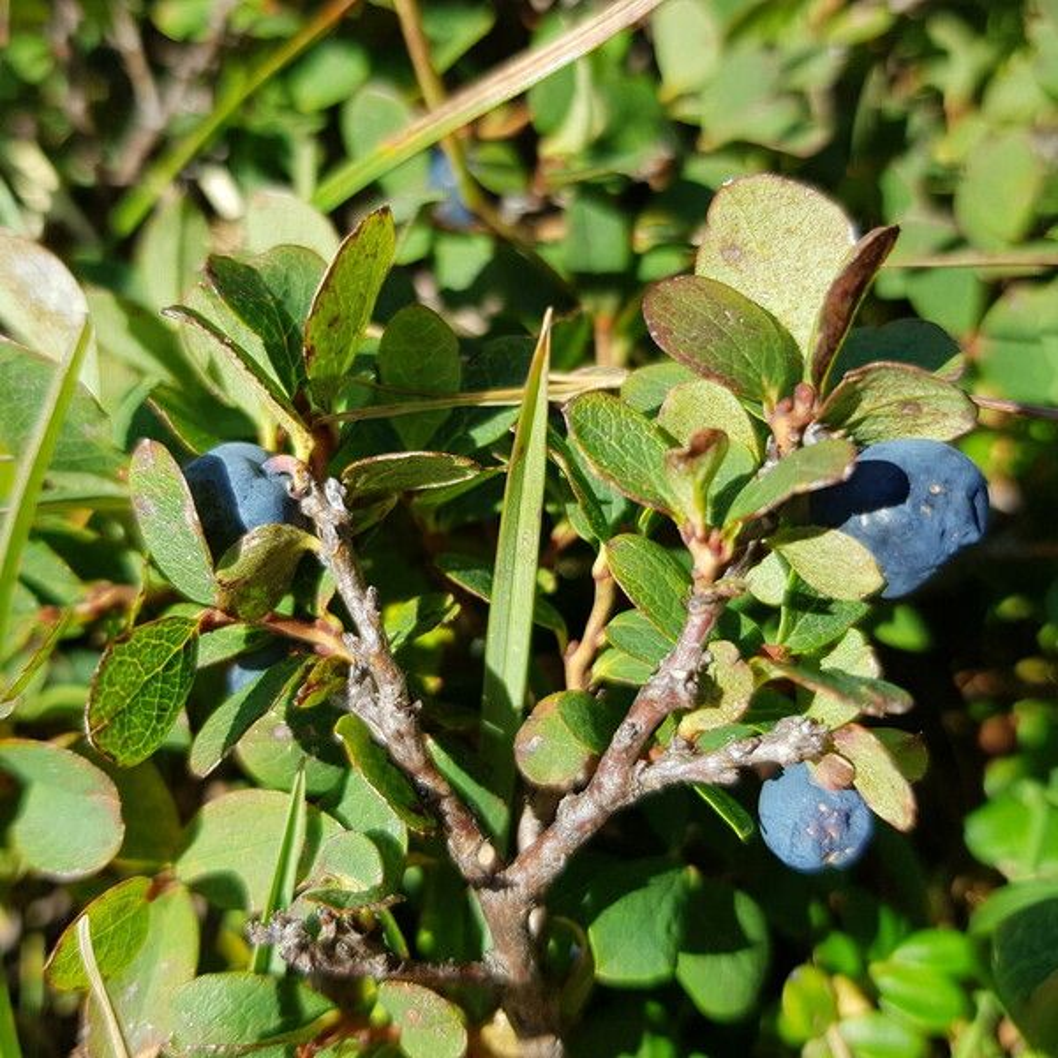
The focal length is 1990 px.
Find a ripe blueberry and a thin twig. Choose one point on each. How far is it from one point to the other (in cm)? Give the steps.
Ripe blueberry: pixel (907, 508), depth: about 12.3 cm
Thin twig: pixel (390, 686), depth: about 12.5 cm
Difference across the image: about 3.4 cm
Depth difference = 12.5 - 12.3 = 0.2 cm
Distance = sqrt(difference across the image^2 + depth difference^2) = sqrt(3.4^2 + 0.2^2) = 3.4 cm
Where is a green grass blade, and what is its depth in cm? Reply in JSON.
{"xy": [514, 586], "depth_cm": 13.8}
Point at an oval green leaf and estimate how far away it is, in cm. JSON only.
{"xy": [141, 688], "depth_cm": 12.6}
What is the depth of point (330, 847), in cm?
13.4
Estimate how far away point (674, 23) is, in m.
0.18
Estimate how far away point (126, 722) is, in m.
0.12
